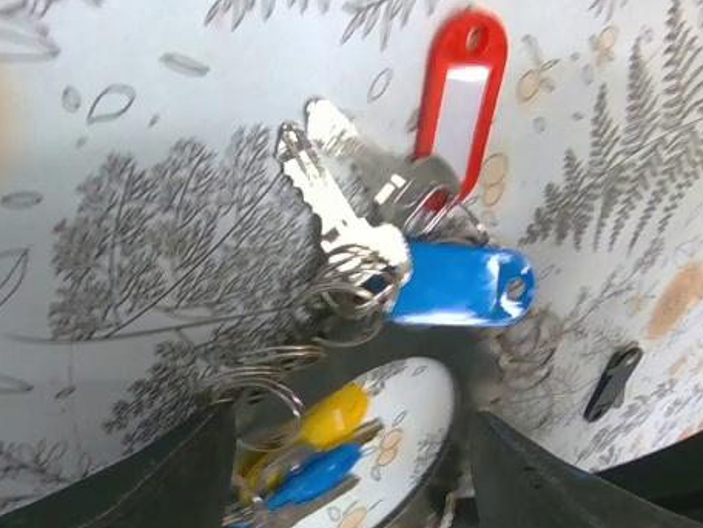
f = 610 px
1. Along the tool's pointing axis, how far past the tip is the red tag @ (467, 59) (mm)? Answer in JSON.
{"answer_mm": 64}
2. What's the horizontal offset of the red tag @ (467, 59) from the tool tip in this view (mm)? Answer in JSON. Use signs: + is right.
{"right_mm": 28}
